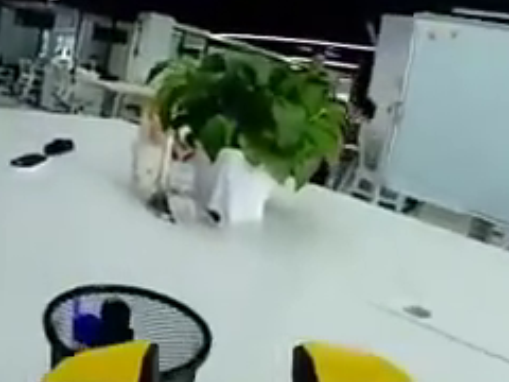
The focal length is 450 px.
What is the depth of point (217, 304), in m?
0.469
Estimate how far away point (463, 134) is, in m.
1.235
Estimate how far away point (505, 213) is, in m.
1.116
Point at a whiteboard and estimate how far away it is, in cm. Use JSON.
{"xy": [507, 113], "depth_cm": 112.4}
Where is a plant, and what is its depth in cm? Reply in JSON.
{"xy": [268, 109], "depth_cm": 71.5}
